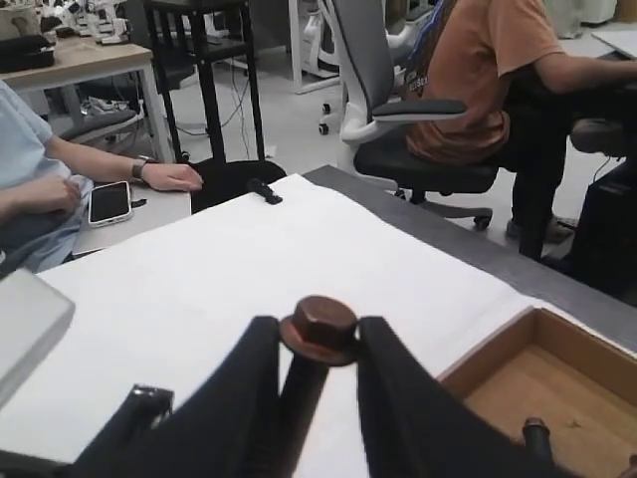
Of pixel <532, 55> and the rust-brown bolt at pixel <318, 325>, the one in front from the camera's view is the rust-brown bolt at pixel <318, 325>.
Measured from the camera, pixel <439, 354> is 48 cm away.
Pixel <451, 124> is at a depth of 146 cm.
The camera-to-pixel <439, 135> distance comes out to 149 cm.
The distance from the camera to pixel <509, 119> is 151 cm.
